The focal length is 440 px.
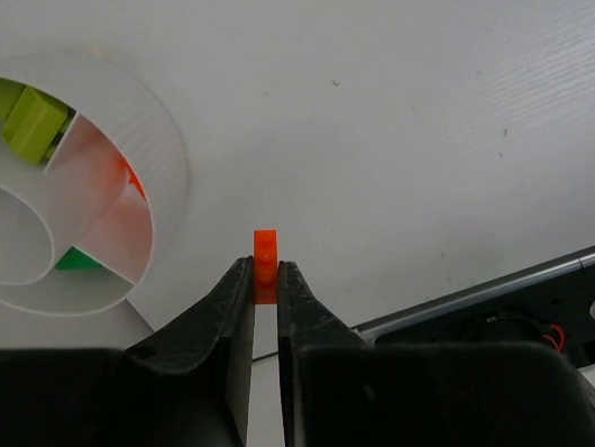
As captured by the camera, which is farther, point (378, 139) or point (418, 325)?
point (418, 325)

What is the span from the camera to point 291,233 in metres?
0.338

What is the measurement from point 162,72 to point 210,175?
77 millimetres

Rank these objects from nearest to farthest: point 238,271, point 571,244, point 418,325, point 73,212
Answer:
point 238,271 → point 73,212 → point 571,244 → point 418,325

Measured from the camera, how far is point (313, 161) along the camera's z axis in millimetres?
307

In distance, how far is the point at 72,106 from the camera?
0.197 metres

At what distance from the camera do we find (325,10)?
259 millimetres

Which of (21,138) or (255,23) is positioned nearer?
(21,138)

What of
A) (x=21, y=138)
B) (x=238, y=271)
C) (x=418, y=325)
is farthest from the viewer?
(x=418, y=325)

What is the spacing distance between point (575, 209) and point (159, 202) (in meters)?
0.284

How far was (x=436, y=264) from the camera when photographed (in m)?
0.345

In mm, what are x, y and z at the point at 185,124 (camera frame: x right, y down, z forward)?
(-77, -68, 297)

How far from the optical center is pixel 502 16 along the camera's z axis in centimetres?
25.6

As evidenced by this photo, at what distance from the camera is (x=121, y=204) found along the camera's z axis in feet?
0.923

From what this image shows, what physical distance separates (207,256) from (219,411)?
29.7cm

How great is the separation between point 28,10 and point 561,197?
374mm

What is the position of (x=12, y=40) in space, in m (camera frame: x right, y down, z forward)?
(-0.184, -0.118, 0.274)

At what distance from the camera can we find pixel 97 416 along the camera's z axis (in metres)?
0.031

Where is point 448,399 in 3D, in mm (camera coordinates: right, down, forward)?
(11, 13, 32)

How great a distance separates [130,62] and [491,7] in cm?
22.2

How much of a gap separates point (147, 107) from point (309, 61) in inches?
4.05

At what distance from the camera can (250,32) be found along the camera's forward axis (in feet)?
0.874

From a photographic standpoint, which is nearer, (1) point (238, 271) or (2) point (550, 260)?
(1) point (238, 271)
